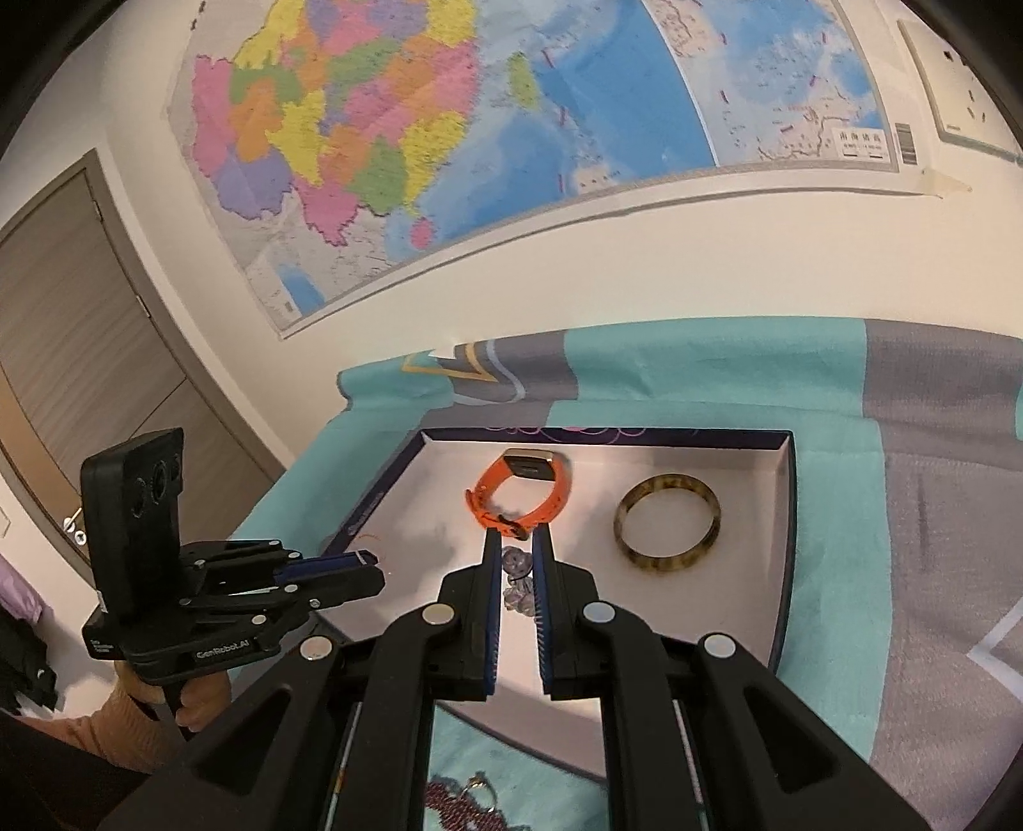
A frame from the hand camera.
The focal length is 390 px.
Prompt: Is the orange watch more than 2.9 centimeters in width? (yes/no)
Response: yes

Prompt: How far away does the map sit from the point where this was shot in centimetres? A rough figure will do.
Response: 29

